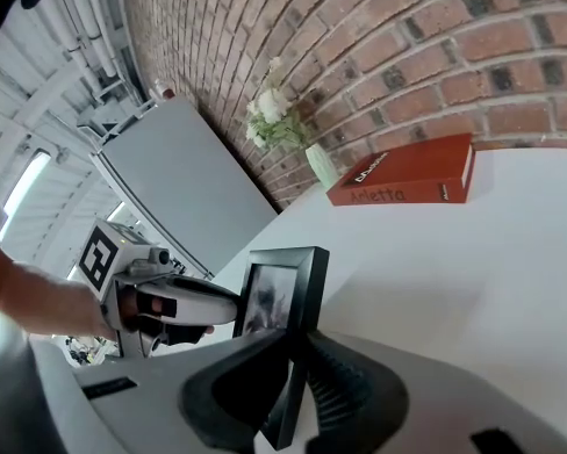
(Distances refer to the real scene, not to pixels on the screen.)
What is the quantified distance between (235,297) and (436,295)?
7.71 inches

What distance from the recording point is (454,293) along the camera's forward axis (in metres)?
0.10

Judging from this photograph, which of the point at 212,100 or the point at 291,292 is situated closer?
the point at 291,292

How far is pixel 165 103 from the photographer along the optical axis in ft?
2.37

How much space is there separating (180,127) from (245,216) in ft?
1.85

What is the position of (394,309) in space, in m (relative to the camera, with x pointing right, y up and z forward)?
(0.097, -0.072, 0.126)

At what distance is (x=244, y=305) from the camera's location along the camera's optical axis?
157 millimetres

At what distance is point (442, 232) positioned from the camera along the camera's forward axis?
0.483 feet

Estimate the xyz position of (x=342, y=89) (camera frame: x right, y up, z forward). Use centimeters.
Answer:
(12.3, 31.0, 33.2)

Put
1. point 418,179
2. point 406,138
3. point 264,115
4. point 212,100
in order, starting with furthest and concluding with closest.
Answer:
point 212,100, point 264,115, point 406,138, point 418,179

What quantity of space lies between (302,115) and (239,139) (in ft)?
1.60

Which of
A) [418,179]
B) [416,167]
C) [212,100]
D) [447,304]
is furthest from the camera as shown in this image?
[212,100]

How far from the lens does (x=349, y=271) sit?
7.87 inches

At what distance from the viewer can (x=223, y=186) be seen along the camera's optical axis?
2.861 ft

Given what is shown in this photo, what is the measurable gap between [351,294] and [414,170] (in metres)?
0.20

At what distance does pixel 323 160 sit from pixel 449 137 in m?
0.29

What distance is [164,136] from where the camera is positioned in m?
0.74

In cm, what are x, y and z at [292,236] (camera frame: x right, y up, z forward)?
(1.9, -2.1, 39.2)

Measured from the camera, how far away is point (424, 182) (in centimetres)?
18.1

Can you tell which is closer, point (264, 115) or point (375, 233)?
point (375, 233)

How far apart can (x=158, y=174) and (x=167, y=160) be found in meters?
0.08

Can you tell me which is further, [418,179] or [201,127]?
[201,127]

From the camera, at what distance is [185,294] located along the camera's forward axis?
157mm
